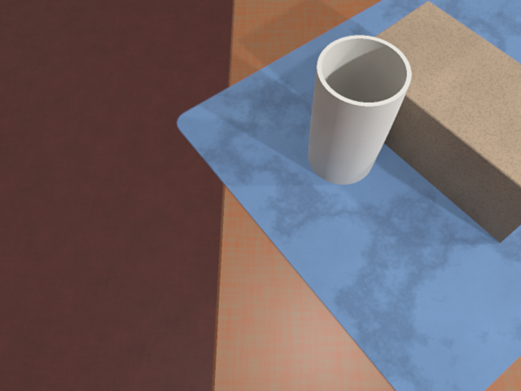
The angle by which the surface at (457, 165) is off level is 90 deg.
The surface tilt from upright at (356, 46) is 0 deg.
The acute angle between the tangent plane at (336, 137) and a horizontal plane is 88 deg.
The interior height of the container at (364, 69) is 10 centimeters.
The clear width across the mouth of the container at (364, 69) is 6 centimeters.
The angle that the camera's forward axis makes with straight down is 29 deg.
